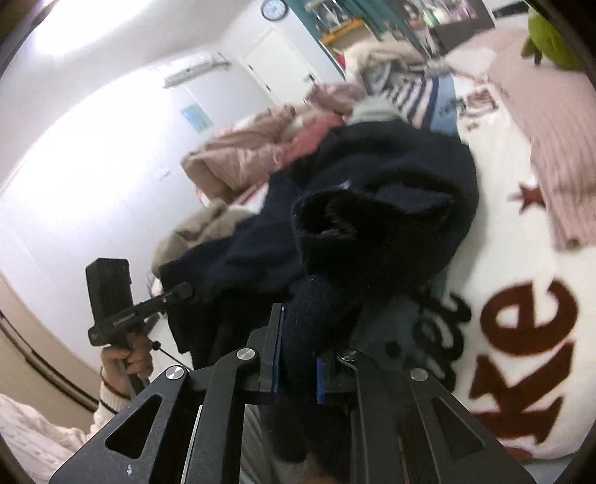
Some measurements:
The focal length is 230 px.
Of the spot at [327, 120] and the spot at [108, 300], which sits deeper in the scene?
the spot at [327, 120]
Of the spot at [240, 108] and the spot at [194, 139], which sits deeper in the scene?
the spot at [240, 108]
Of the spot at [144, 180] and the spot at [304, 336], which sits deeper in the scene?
the spot at [144, 180]
